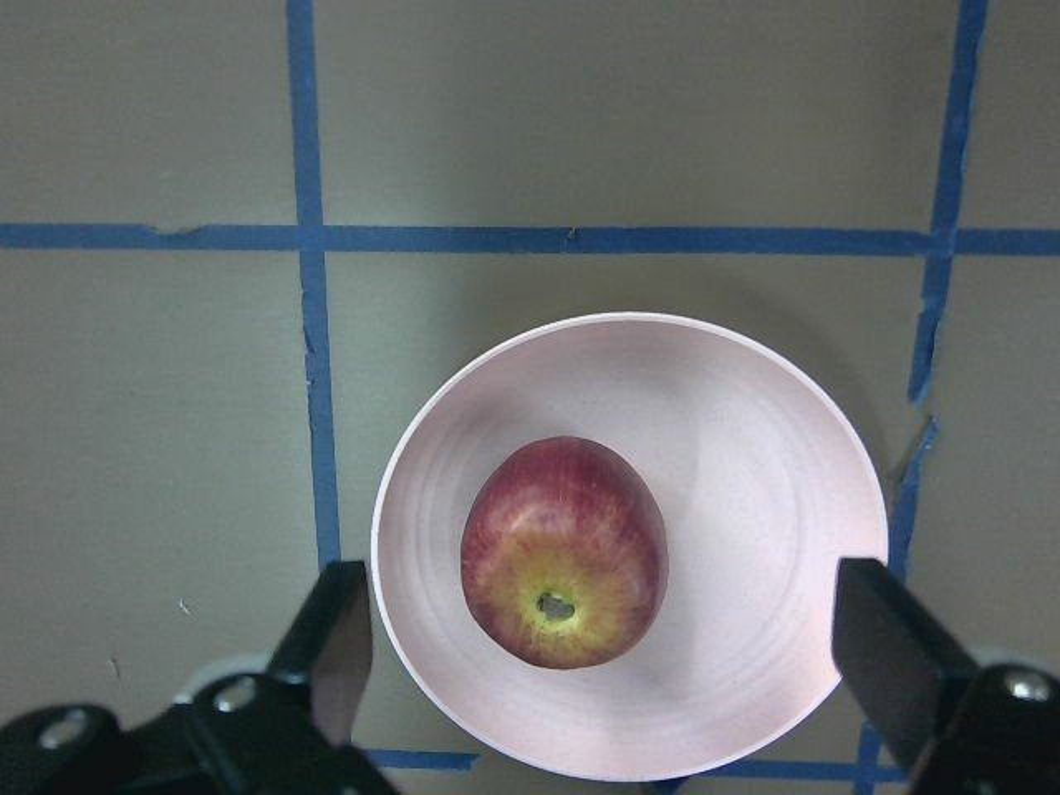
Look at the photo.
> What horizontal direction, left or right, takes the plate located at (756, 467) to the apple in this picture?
left
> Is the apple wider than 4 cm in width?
yes
